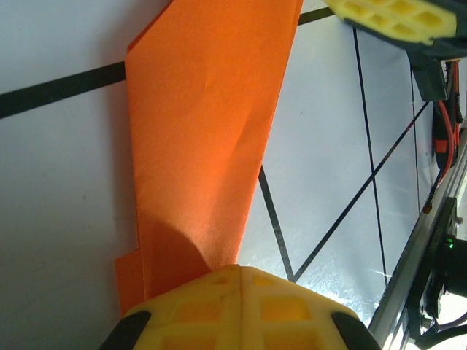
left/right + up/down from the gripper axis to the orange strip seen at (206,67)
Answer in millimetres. Move the gripper 9 mm left and 63 mm up.
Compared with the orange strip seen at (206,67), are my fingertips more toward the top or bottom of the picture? The fingertips are closer to the bottom edge than the orange strip seen at (206,67).
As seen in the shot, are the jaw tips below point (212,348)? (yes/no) No.
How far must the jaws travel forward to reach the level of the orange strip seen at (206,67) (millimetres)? 21 mm along the approach axis.
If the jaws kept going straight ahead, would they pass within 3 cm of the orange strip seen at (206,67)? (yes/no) no
